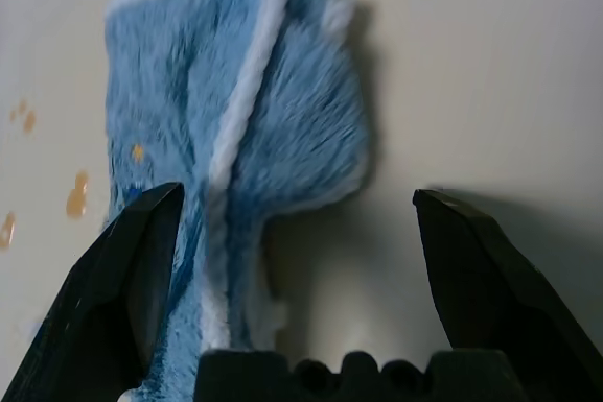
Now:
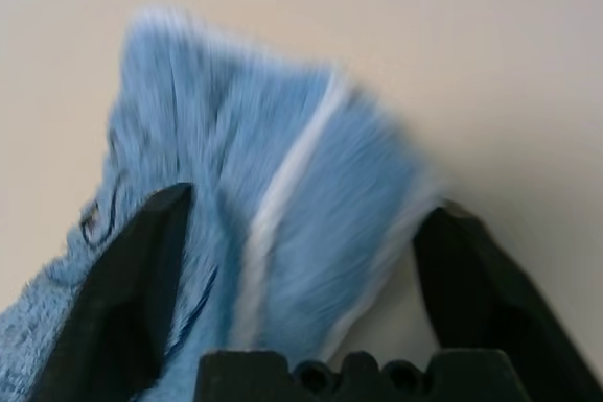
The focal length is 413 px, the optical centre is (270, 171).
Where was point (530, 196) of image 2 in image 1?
[483, 11]
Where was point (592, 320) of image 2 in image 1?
[547, 129]
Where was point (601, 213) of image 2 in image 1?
[566, 8]
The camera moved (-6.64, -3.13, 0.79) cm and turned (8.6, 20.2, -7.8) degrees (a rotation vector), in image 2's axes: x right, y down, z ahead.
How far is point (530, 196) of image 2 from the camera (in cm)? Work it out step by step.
Same point in image 1: (483, 11)
Lens distortion: small
Corrected for the turn = (483, 11) rotated by (-8.6, -20.2, 7.8) degrees = (329, 109)
Disparity in x = 329 - 530 = -201 px
Pixels from centre = 329 - 270 = 59 px
Depth = (focal length * move right - pixels from centre * move ahead) / disparity = (413 * (-6.64) - 59 * 0.79) / (-201) = (-2742.32 - 46.61) / (-201) = -2788.93 / (-201) = 13.9 cm
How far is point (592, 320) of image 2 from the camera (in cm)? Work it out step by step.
Same point in image 1: (547, 129)
Lens distortion: small
Corrected for the turn = (547, 129) rotated by (-8.6, -20.2, 7.8) degrees = (369, 217)
Disparity in x = 369 - 592 = -223 px
Pixels from centre = 369 - 270 = 99 px
Depth = (focal length * move right - pixels from centre * move ahead) / disparity = (413 * (-6.64) - 99 * 0.79) / (-223) = (-2742.32 - 78.21) / (-223) = -2820.53 / (-223) = 12.6 cm
